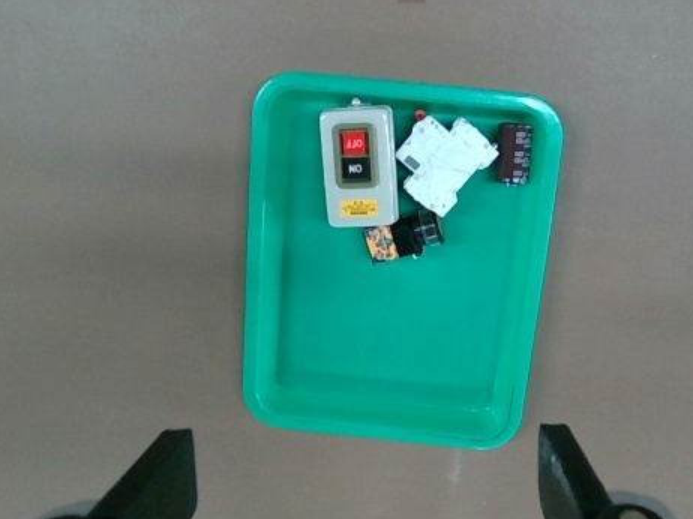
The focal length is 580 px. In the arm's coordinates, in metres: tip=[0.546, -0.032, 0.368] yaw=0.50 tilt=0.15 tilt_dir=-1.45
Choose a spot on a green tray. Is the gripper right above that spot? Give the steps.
Green tray: pixel (407, 350)
Going straight down, the gripper lands at: (417, 199)
Offset right in the picture ≈ -0.013 m
Offset up in the picture ≈ -0.155 m
Picture right, in the arm's axes = (cos(yaw), sin(yaw)) = (cos(0.50), sin(0.50)) = (0.878, 0.479)
Picture up, in the arm's axes = (-sin(yaw), cos(yaw)) = (-0.479, 0.878)
Move = offset right × picture right + offset up × picture up = -0.013 × (0.878, 0.479) + (-0.155) × (-0.479, 0.878) = (0.063, -0.142) m
New position = tip + move = (0.546, -0.032) + (0.063, -0.142) = (0.609, -0.174) m
Distance to move = √(0.063² + (-0.142)²) = 0.155 m
Lined up (within 0.02 m)? 0.155 ≥ 0.02, so no
